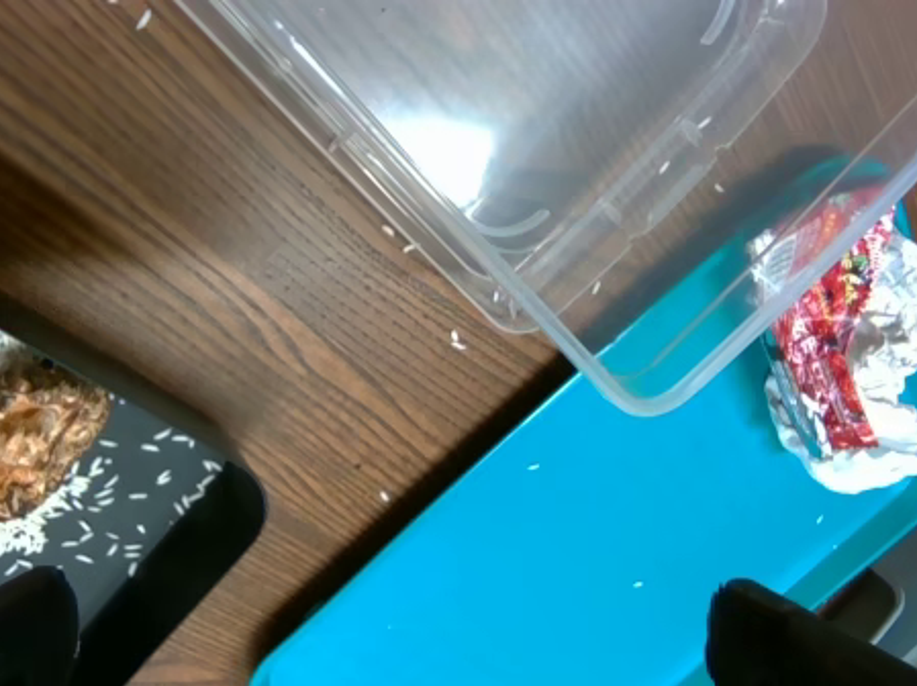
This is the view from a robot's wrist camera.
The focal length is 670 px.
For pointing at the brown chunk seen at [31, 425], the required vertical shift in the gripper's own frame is down.
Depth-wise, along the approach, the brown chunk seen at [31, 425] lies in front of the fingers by 11.7 cm.
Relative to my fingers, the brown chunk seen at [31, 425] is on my left.
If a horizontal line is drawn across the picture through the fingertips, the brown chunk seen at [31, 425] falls above it.
